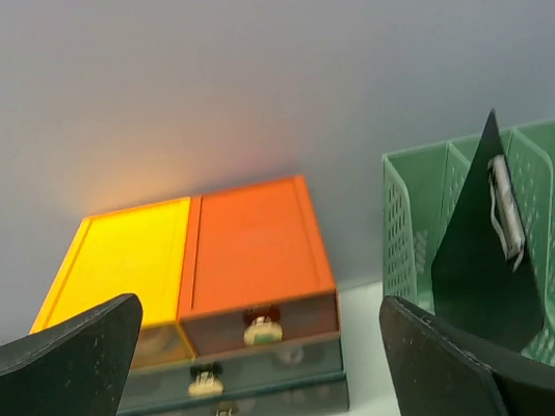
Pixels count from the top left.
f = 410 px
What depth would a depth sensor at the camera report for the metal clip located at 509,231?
31.9 cm, roughly.

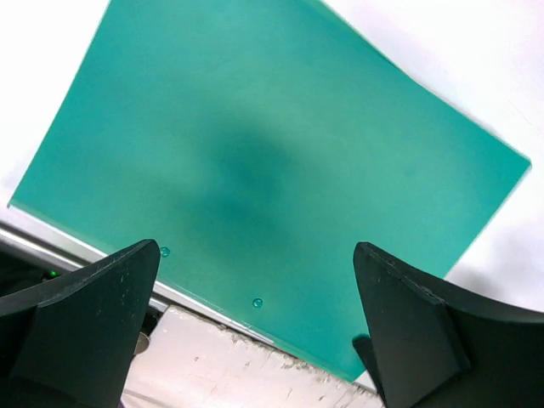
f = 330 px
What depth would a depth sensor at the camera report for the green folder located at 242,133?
25.2 cm, roughly.

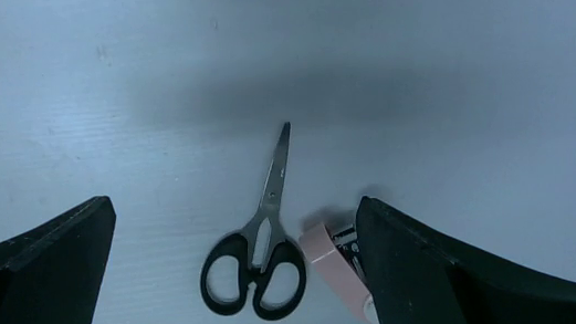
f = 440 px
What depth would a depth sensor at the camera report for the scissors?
23.4 cm, roughly.

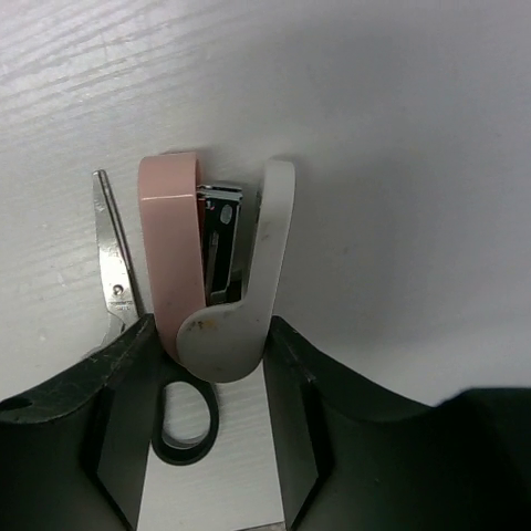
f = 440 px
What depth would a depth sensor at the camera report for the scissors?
15.1 cm, roughly.

